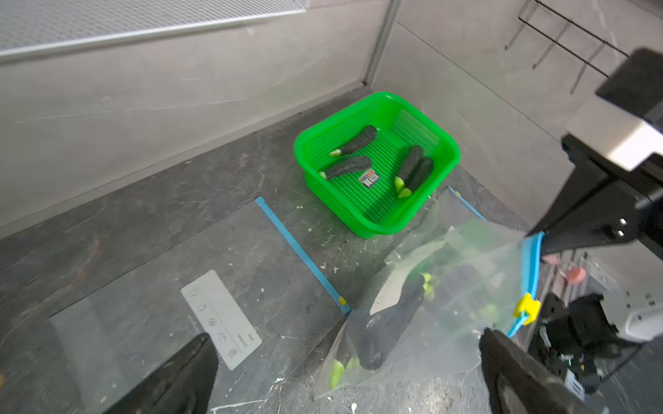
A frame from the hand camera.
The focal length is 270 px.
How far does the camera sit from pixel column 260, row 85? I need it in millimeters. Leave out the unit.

623

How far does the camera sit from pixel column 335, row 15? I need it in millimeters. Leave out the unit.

635

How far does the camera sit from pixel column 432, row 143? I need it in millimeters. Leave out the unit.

692

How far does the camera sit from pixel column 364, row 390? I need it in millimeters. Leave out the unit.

423

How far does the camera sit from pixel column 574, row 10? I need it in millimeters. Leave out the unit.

508

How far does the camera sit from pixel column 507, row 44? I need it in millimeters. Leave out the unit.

614

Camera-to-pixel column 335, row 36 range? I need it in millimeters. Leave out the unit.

682

